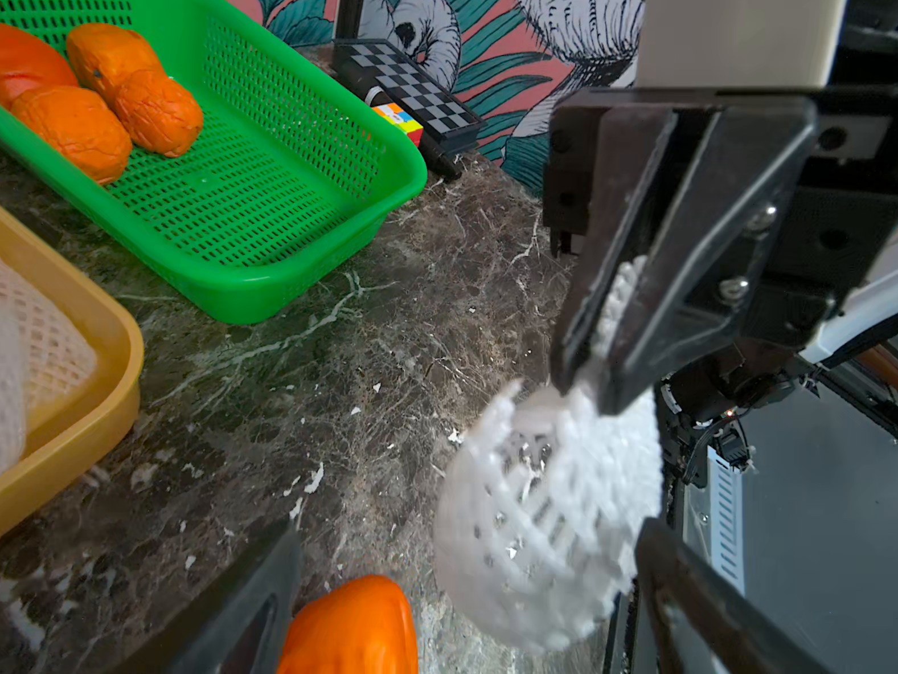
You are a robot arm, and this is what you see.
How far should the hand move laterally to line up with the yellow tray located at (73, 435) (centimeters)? left by 18.8 centimeters
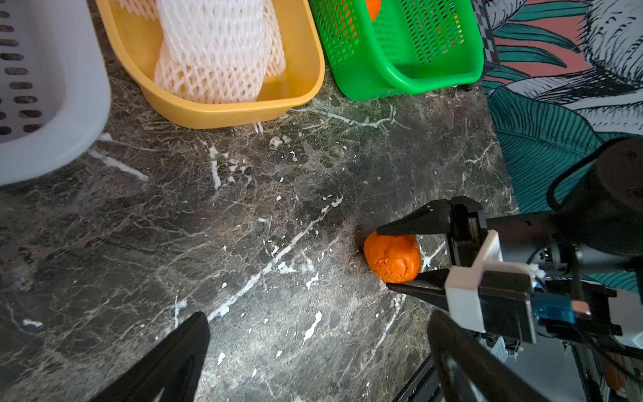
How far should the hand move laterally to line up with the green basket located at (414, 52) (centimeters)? right by 17.3 centimeters
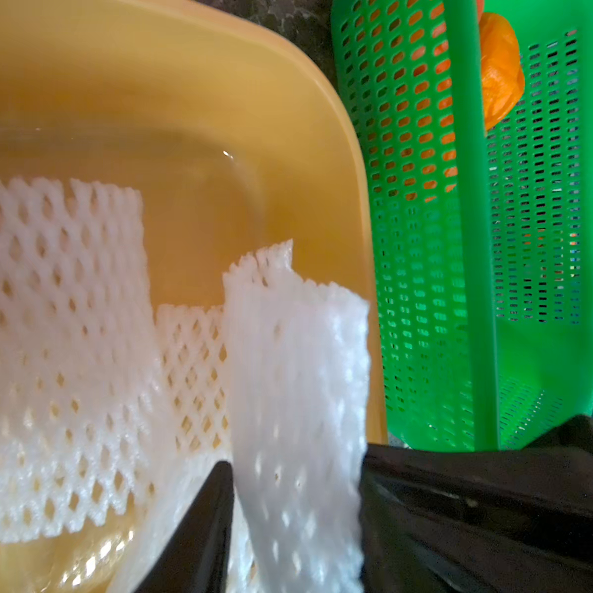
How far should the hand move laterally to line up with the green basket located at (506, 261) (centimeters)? right by 22.7 centimeters
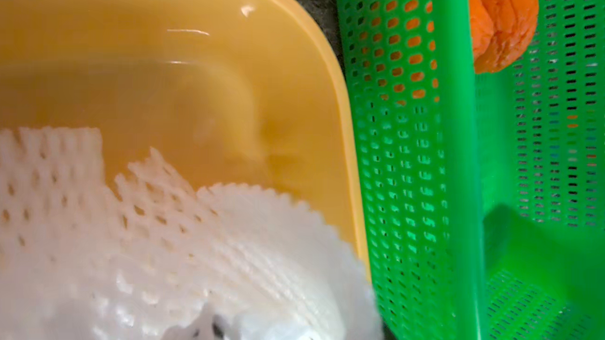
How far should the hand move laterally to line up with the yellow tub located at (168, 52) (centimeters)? left by 5.4 centimeters
